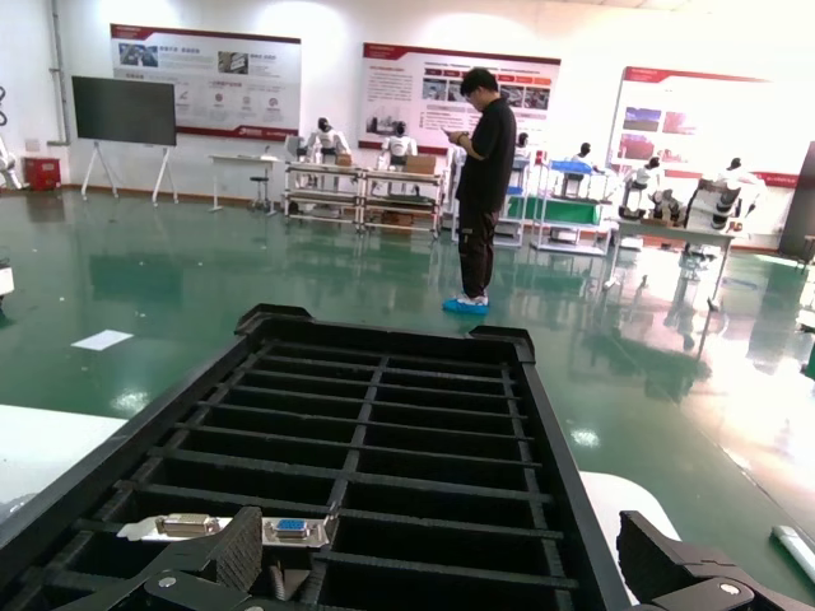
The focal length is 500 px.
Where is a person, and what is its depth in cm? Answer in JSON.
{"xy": [483, 180], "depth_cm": 297.7}
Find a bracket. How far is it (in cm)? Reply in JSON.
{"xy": [299, 531], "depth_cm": 30.4}
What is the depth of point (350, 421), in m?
0.445
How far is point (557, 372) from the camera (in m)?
2.808
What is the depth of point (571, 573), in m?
0.306
